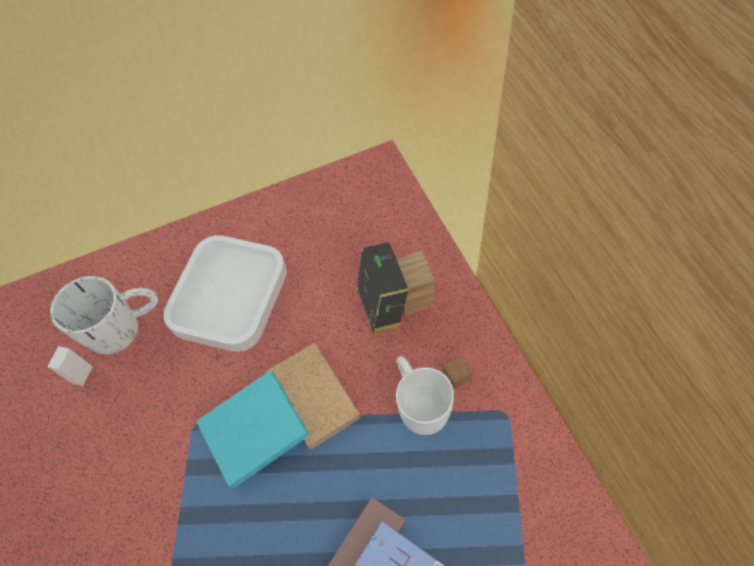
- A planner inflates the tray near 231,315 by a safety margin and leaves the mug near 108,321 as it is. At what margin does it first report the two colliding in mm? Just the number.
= 13
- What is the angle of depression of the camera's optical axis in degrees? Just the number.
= 61
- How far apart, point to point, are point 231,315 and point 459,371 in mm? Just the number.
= 343
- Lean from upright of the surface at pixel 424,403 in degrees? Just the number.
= 90
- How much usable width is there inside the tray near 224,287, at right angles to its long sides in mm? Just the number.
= 122
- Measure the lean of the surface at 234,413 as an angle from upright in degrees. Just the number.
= 80
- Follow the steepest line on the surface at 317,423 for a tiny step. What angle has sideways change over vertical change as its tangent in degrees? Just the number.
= 90
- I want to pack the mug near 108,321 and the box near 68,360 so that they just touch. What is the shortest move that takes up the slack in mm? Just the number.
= 15
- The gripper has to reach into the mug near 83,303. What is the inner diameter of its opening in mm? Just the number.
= 78
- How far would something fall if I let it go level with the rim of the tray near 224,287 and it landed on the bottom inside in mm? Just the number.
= 19
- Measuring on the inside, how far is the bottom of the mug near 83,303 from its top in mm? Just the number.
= 85
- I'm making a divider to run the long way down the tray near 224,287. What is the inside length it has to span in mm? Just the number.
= 148
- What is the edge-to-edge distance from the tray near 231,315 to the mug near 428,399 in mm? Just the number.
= 208
